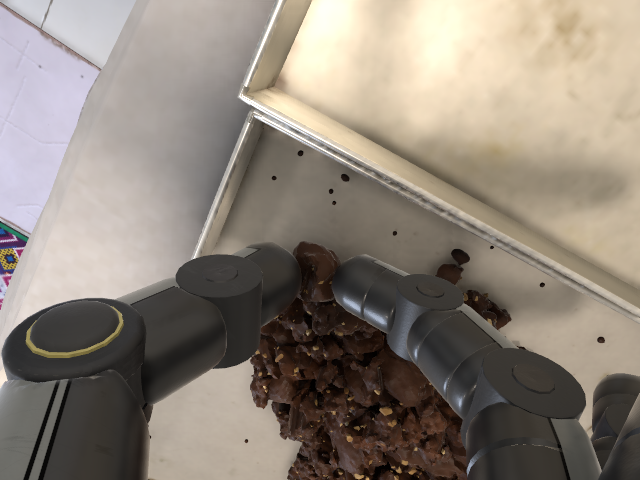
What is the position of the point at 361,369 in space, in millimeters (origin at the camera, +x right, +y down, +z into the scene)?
(20, 62, 207)

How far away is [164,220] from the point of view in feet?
0.71

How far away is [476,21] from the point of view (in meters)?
0.17

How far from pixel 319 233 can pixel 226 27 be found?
0.329 feet

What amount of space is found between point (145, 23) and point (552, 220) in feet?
0.67

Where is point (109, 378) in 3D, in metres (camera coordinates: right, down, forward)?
(-0.043, 0.028, 0.088)

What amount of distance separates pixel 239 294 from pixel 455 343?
61mm

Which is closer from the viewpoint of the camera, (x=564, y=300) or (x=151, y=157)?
(x=151, y=157)

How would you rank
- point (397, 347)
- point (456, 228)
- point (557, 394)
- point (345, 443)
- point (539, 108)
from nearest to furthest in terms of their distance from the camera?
1. point (557, 394)
2. point (397, 347)
3. point (539, 108)
4. point (456, 228)
5. point (345, 443)

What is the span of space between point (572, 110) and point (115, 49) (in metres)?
0.20

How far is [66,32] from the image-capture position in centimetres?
87.3

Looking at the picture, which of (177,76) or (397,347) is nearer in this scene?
(397,347)

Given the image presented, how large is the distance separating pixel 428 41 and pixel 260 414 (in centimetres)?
22.7

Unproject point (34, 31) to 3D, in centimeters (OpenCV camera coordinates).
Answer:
(-57.8, -42.2, 87.1)

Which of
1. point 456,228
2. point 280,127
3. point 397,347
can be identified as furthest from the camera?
point 456,228

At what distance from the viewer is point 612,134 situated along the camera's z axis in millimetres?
189

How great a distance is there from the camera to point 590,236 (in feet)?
0.69

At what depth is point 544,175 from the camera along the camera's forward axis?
198mm

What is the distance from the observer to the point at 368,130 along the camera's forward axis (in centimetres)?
19.3

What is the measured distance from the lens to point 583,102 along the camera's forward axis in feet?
0.60

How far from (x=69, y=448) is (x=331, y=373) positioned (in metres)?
0.15

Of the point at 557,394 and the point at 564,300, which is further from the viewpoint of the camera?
the point at 564,300

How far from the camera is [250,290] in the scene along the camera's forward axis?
123 mm
